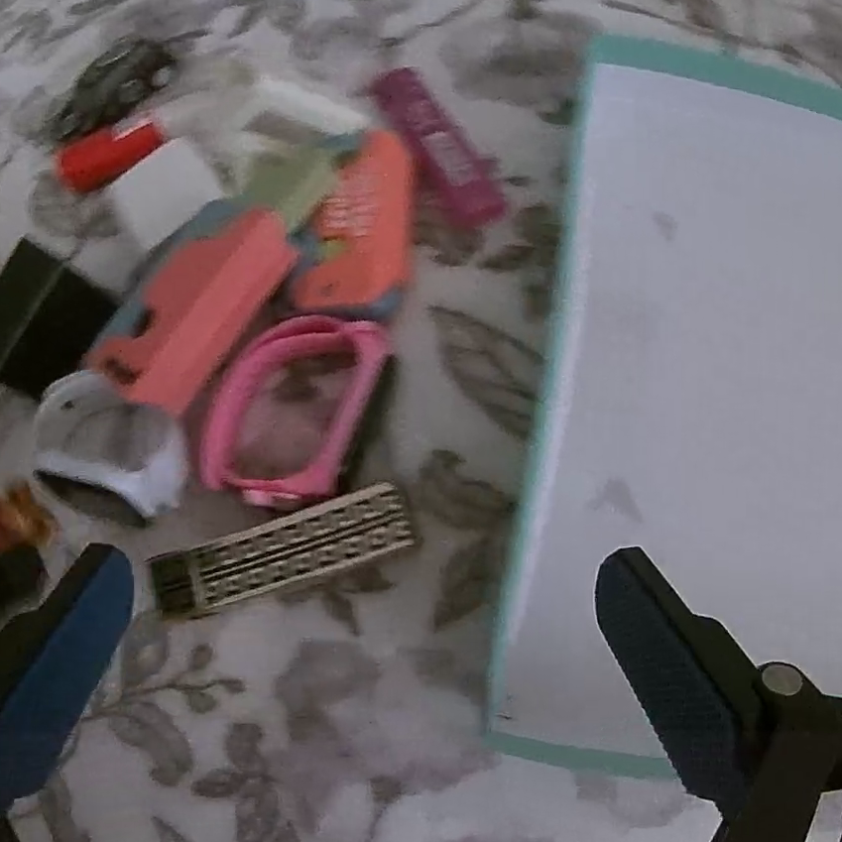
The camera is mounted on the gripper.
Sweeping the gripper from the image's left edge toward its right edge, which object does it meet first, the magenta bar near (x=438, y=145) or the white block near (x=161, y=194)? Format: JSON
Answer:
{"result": "the white block"}
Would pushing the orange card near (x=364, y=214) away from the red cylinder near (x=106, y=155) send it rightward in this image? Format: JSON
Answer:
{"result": "yes"}
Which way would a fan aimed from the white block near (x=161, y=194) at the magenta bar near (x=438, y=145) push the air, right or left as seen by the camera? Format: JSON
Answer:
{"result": "right"}
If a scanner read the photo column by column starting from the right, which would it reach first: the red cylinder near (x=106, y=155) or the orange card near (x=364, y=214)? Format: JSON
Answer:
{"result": "the orange card"}
